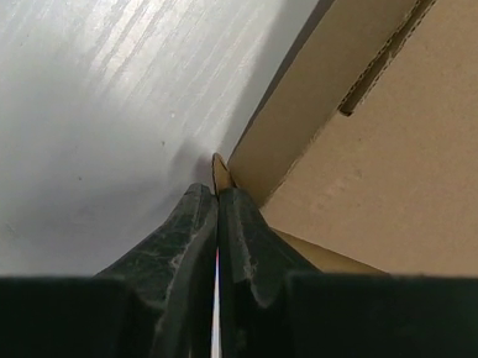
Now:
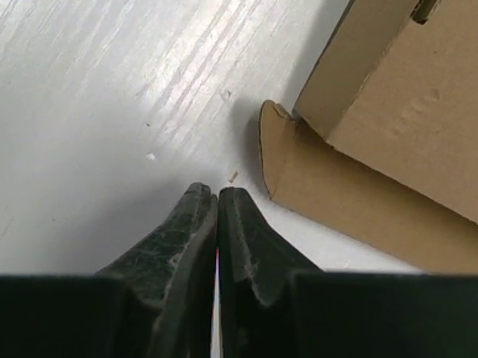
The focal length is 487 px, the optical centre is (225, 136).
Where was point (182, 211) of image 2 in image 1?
on the gripper
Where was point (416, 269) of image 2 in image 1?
hidden
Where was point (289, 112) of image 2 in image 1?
[223, 159]
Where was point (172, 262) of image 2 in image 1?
on the gripper
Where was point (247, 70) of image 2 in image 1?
[182, 120]
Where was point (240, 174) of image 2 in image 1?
hidden
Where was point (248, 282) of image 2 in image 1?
on the gripper
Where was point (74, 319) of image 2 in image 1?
on the gripper
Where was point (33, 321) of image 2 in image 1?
on the gripper
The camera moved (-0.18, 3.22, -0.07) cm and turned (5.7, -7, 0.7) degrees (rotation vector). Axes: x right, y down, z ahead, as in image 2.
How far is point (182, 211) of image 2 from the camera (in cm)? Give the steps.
Match in image 1: it moves with the camera, so can't triangulate
Depth ~ 11.6 cm
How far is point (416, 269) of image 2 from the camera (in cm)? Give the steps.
Match in image 1: hidden, so can't triangulate
Depth ~ 18.4 cm
